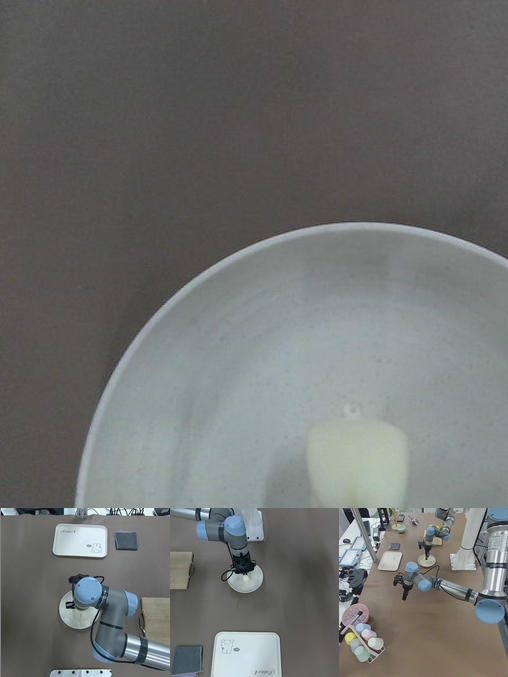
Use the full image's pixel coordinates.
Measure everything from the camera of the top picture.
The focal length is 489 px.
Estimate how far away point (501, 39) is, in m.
0.201
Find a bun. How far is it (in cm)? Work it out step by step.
Location: (358, 462)
Endpoints: (305, 456), (408, 456)
Span in pixels = 408 - 305 = 103 px
Physical span ≈ 3.5 cm
Depth = focal length * physical span / span in pixels = 489 * 3.5 / 103 = 16.6 cm
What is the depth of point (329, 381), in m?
0.189
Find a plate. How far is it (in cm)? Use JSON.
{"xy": [238, 349], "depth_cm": 19.1}
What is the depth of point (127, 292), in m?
0.207
